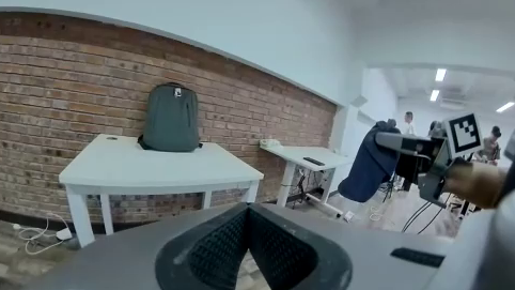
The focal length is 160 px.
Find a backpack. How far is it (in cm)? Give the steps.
Position in the image: (171, 128)
Endpoints: (146, 117), (197, 117)
Size in the image = 197 - 146 = 51 px
Real size: about 27.1 cm
Depth = focal length * real size / size in the image = 160 * 27.1 / 51 = 85.0 cm
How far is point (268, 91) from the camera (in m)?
1.451
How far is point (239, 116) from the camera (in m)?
1.325
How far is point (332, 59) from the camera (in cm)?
175.4
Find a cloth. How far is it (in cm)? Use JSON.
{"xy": [373, 167], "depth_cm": 25.3}
